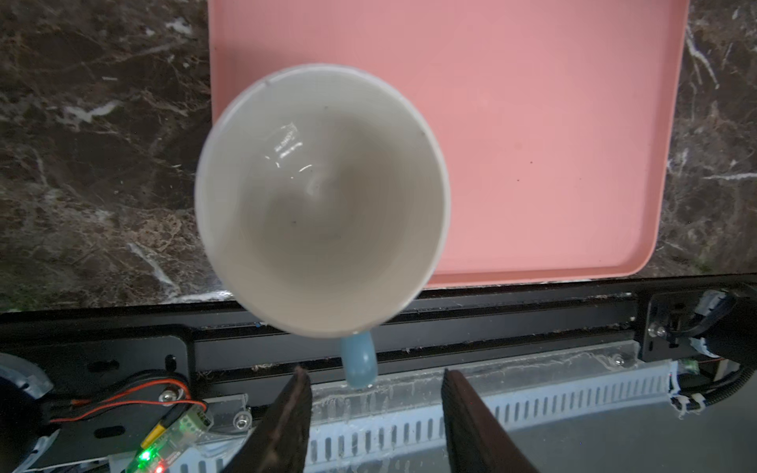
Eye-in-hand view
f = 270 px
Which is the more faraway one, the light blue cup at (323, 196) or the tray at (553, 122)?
tray

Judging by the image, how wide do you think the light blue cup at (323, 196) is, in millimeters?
82

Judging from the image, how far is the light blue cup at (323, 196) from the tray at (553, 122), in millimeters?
204

